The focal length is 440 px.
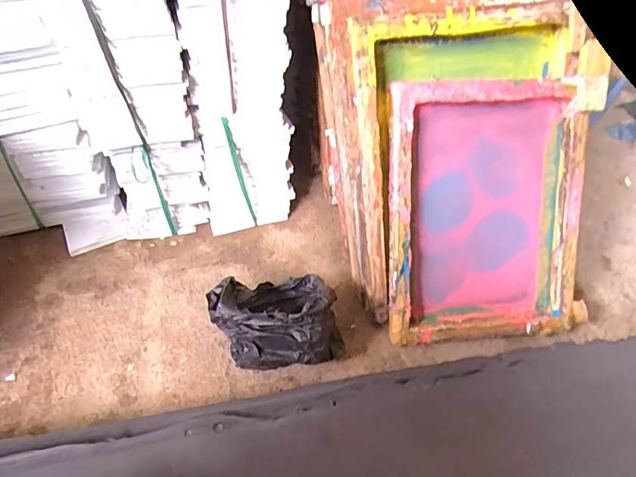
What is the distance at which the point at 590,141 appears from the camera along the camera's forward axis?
1017 mm

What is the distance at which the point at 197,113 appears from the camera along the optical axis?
68.5cm

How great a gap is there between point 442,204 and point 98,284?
60.1 centimetres

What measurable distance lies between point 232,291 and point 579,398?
487 mm

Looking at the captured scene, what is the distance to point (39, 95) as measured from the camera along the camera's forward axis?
0.653m

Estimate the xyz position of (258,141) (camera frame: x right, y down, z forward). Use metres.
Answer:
(-0.103, -0.168, 0.760)

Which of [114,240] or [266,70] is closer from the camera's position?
[266,70]

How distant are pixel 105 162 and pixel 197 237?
8.19 inches

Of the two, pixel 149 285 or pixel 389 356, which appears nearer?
pixel 389 356

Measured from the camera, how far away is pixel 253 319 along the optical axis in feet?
1.945

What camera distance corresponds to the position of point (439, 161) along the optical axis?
64.8cm

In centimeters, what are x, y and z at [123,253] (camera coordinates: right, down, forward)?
(-36.0, 2.7, 81.1)

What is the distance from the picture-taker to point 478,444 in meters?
0.530

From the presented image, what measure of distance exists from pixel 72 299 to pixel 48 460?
0.984 ft

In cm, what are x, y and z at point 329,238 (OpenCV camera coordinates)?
(2.3, 0.1, 84.3)

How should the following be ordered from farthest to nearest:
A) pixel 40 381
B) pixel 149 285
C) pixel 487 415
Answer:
pixel 149 285
pixel 40 381
pixel 487 415

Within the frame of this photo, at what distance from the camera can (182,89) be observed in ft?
2.113

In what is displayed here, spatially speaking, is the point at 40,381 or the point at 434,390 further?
the point at 40,381

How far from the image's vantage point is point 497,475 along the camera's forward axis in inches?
20.12

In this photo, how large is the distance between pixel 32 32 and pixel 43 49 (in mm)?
25

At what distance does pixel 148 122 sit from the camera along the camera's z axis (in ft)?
2.150

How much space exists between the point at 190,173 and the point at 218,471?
0.475 m

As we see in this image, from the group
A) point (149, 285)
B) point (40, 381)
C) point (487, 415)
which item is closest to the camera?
point (487, 415)
